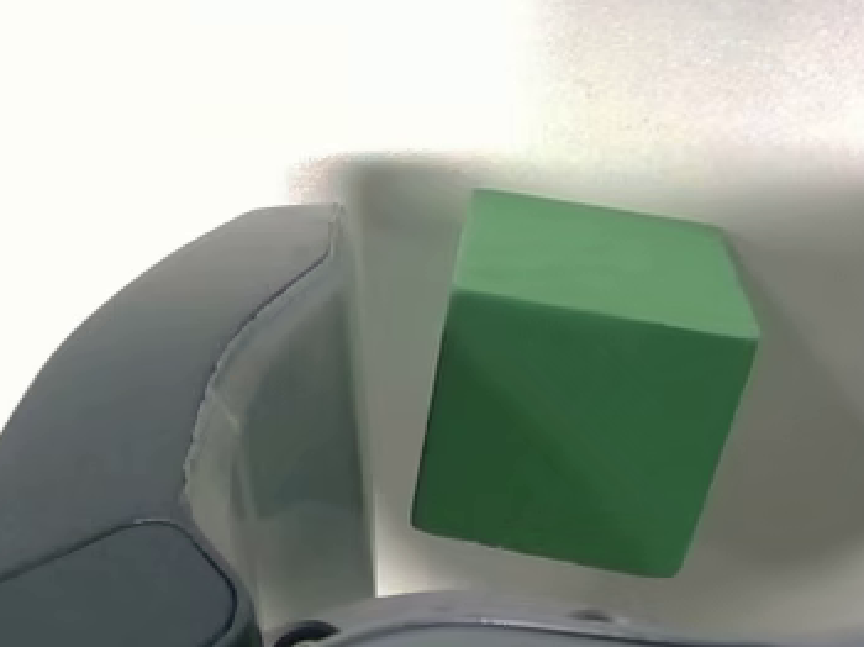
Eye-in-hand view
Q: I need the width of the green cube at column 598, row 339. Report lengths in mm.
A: about 36 mm
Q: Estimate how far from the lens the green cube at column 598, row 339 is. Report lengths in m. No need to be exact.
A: about 0.12 m
